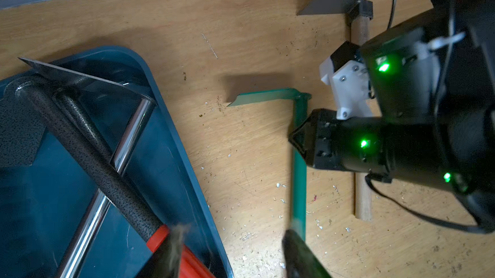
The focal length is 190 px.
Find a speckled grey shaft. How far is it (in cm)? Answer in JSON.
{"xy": [33, 92], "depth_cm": 22.3}
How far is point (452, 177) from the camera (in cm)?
12.0
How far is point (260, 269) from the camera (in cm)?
29.2
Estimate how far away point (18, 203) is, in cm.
26.1
